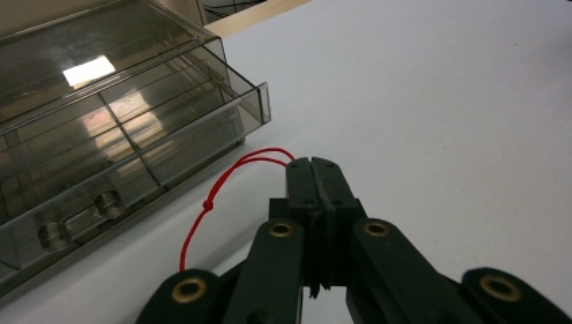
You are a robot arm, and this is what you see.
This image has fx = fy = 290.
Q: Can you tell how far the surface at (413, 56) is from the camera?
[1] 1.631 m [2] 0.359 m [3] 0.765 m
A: 2
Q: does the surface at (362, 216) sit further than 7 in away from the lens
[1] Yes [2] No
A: 2
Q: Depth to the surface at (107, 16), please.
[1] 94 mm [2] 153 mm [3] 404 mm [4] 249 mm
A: 4
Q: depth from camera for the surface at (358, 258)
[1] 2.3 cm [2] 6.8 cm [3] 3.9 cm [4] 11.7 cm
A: 2
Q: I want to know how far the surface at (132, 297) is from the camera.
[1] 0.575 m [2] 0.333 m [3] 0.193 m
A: 3
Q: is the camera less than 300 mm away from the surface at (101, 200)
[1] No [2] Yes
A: 2
